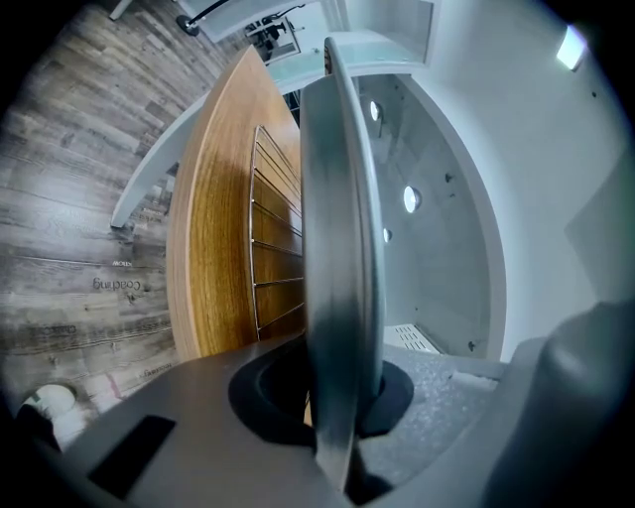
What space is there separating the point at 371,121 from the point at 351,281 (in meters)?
5.382

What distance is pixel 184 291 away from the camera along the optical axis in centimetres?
5.5

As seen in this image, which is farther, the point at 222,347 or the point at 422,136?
the point at 422,136

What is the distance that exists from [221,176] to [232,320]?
91mm

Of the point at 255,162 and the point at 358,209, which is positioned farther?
the point at 255,162

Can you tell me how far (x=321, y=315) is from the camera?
63mm

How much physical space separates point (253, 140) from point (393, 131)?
5.254m

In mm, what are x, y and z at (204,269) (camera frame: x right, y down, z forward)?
(-58, 7, 67)

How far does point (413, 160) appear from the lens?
10.396ft

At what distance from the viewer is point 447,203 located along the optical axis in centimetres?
249.2

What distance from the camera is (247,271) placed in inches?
4.30

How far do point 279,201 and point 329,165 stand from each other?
0.339 ft

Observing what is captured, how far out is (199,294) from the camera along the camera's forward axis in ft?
0.204

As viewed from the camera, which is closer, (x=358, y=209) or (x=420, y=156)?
(x=358, y=209)

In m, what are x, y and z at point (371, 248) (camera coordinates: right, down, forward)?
(0.021, -0.003, 0.056)

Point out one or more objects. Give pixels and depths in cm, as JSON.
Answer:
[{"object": "tray", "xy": [341, 238], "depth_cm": 6.0}]

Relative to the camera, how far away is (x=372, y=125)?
136.87 inches

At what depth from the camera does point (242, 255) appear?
0.359 feet
